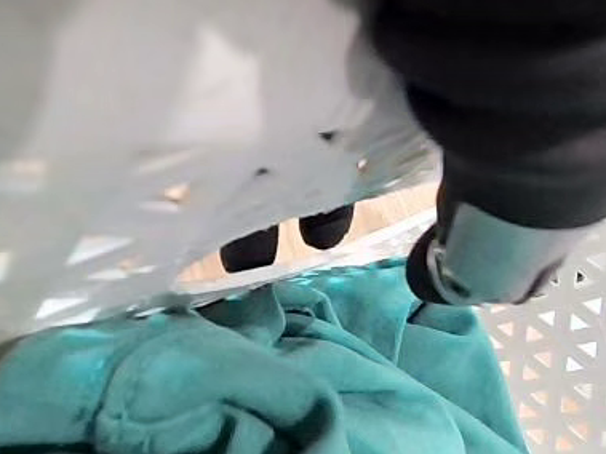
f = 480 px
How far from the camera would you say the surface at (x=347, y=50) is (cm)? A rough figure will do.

about 6 cm

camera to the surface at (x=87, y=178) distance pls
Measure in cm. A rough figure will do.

about 6 cm

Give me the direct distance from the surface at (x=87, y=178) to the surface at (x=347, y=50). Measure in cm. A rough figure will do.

about 4 cm

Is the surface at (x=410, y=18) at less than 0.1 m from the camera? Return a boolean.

true

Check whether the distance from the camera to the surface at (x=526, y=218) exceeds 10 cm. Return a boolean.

false

